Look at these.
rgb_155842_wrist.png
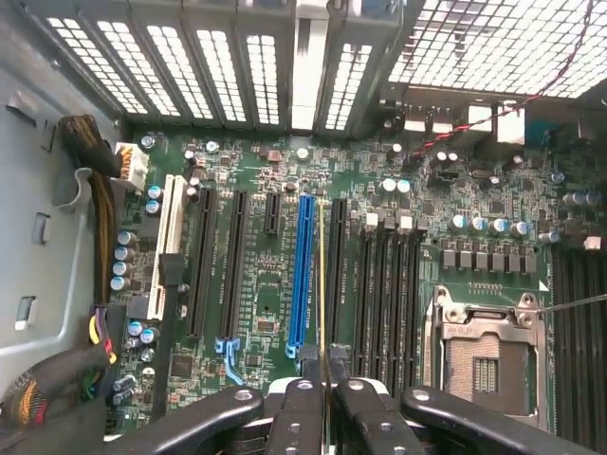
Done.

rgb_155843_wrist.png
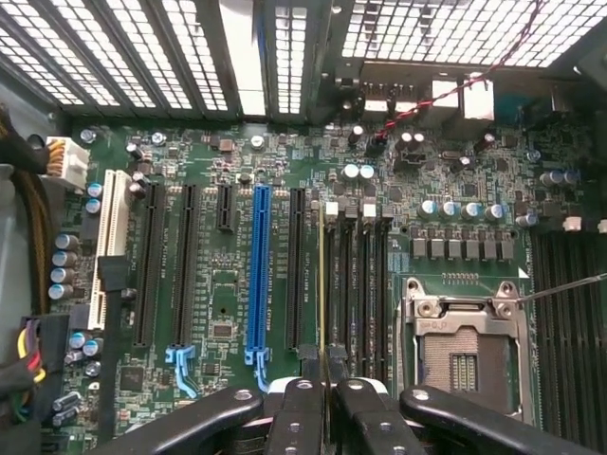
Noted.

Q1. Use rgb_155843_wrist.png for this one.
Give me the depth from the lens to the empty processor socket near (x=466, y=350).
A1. 20.7 centimeters

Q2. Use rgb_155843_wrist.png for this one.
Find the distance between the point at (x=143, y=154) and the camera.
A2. 22.0 centimeters

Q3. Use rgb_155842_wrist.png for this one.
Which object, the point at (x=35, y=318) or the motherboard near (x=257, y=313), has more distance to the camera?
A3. the motherboard near (x=257, y=313)

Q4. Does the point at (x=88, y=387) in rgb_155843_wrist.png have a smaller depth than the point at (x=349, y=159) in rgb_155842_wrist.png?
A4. yes

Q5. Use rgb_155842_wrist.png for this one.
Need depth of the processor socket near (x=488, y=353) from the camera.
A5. 22.5 centimeters

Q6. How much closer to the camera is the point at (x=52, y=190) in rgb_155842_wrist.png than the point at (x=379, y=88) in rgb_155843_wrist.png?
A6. 3.8 centimeters

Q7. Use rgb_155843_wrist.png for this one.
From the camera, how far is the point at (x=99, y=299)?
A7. 19.2 centimeters

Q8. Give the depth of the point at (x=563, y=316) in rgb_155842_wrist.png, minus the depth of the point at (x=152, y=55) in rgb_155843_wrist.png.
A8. 6.4 centimeters

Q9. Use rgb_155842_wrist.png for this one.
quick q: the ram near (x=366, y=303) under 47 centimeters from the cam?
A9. yes

